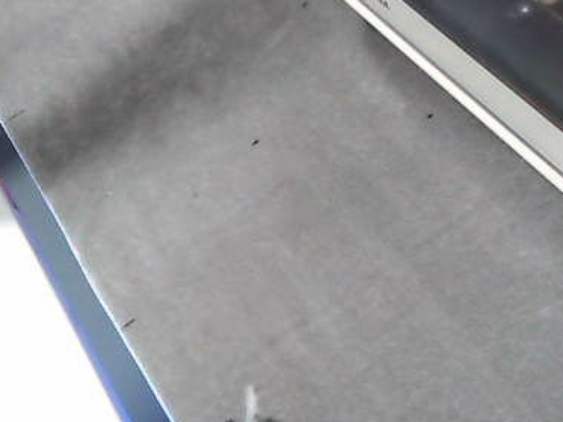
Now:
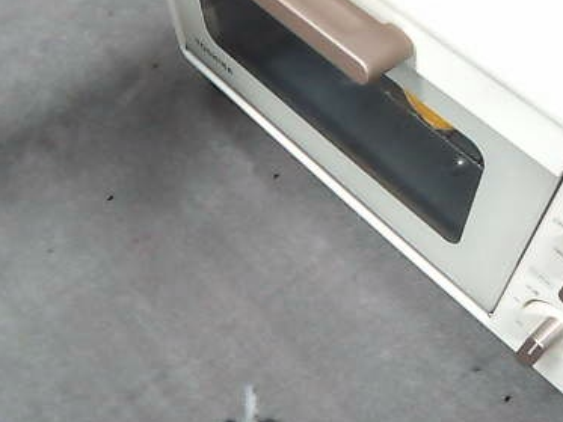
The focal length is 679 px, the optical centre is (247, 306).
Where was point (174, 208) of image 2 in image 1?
[319, 153]
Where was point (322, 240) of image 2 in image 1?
[478, 186]
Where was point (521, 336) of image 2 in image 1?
out of view
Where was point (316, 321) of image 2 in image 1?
[467, 273]
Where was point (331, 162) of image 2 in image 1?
[495, 100]
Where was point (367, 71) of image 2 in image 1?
out of view
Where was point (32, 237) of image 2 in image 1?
[179, 181]
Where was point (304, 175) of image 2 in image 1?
[461, 117]
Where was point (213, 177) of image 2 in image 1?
[362, 119]
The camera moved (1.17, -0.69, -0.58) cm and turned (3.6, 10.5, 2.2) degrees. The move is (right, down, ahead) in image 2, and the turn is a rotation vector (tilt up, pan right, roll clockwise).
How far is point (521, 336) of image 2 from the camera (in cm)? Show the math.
Match in image 1: out of view, so can't triangulate
Depth by eye: about 36.8 cm
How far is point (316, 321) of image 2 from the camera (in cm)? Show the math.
Match in image 1: (467, 273)
Lens distortion: small
Corrected for the turn = (467, 273) rotated by (-3.6, -10.5, -2.2) degrees = (335, 311)
Disparity in x = 335 - 316 = 19 px
Pixels from centre = 335 - 247 = 88 px
Depth = (focal length * move right - pixels from centre * move ahead) / disparity = (679 * 1.17 - 88 * (-0.58)) / 19 = (794.43 - (-51.04)) / 19 = 845.47 / 19 = 44.5 cm
